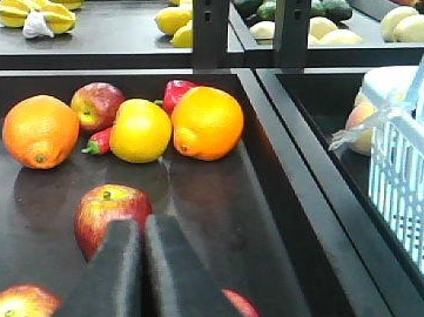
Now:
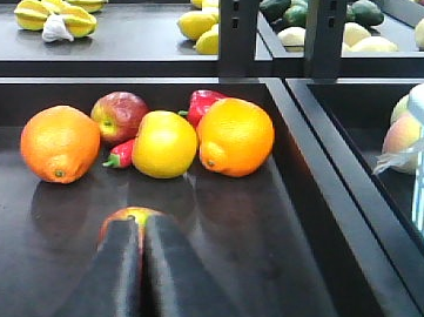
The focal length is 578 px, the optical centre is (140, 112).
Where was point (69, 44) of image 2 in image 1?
[50, 39]
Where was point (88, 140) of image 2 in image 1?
[68, 128]
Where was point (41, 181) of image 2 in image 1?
[23, 167]
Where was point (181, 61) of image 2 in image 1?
[157, 54]
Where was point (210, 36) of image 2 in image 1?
[186, 31]
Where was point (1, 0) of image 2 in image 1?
out of view
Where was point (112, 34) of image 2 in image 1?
[91, 30]
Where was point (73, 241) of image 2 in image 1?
[53, 221]
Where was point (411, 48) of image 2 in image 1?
[377, 40]
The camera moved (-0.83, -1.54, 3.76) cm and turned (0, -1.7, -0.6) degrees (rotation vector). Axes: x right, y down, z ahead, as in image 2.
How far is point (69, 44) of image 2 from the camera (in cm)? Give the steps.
Match in image 1: (50, 39)
Lens distortion: small
Without the rotation = (50, 39) rotated by (0, 1.7, 0.6) degrees = (68, 38)
Shift in y = 38 - 44 = -6 px, too small to triangulate
Depth by eye: about 125.2 cm
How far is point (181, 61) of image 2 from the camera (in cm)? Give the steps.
Match in image 1: (157, 54)
Lens distortion: small
Without the rotation = (157, 54) rotated by (0, 1.7, 0.6) degrees = (175, 54)
Shift in y = 54 - 61 = -7 px, too small to triangulate
Depth by eye: about 92.2 cm
